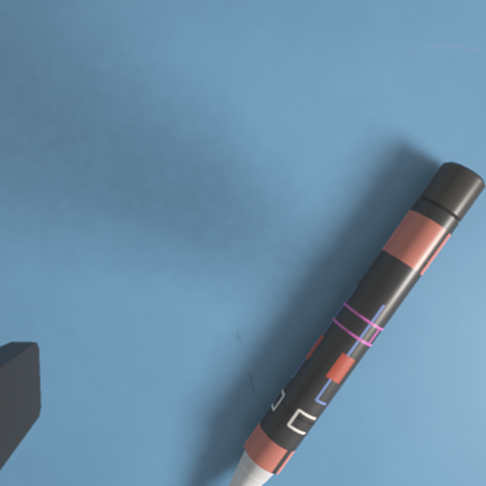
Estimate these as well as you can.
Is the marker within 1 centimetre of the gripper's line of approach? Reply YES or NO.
NO

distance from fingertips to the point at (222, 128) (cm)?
7.4 centimetres

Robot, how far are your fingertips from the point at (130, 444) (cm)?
6.9 centimetres

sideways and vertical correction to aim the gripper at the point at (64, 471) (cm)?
6.4 centimetres left and 4.7 centimetres down

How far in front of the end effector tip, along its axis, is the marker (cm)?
2.8 centimetres

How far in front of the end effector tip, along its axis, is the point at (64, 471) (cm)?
3.8 centimetres

